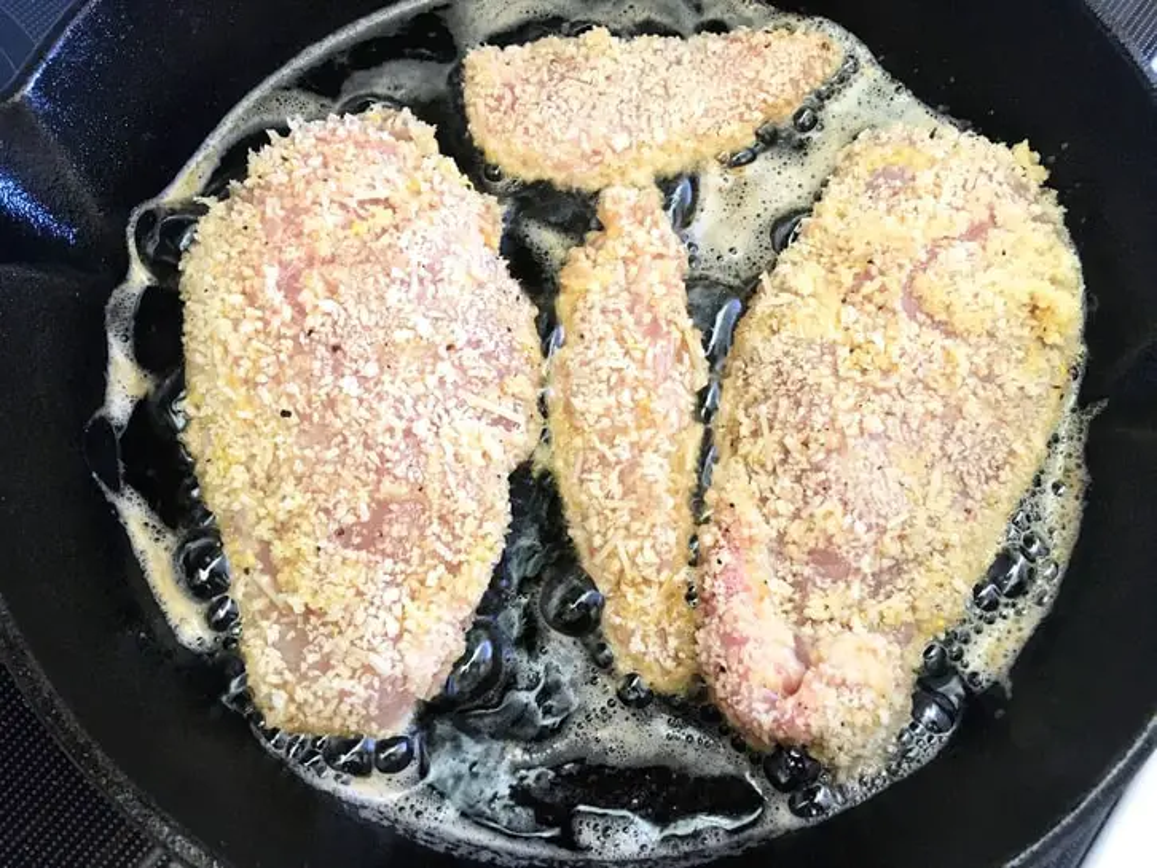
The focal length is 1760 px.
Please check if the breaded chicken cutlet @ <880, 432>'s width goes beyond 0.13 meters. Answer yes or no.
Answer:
No.
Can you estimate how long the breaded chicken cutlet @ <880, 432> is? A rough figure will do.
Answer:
Looks like 0.16 meters.
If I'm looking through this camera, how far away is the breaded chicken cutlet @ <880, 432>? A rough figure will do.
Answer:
Roughly 0.45 meters.
